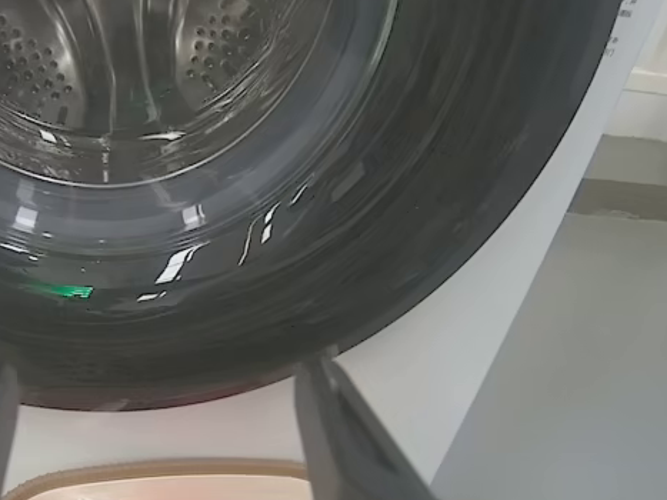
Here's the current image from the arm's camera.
Prompt: Tell which is farther away: the spot at pixel (619, 422) or the spot at pixel (619, 162).
Response: The spot at pixel (619, 162) is farther.

Prompt: Does the spot at pixel (552, 332) or the spot at pixel (463, 129) sit farther from the camera?
Response: Probably the spot at pixel (552, 332).

Prompt: In the actual world, the spot at pixel (589, 46) is how far from the spot at pixel (552, 332)? Report lengths in cm.
Response: Best guess: 82.2 cm.

Prompt: the depth at the spot at pixel (493, 106)? Report lengths in cm.
Response: 39.8 cm.

Prompt: what is distance between the spot at pixel (623, 422) and the spot at pixel (619, 422)
Report lengths in cm.
Response: Estimated: 0.6 cm.

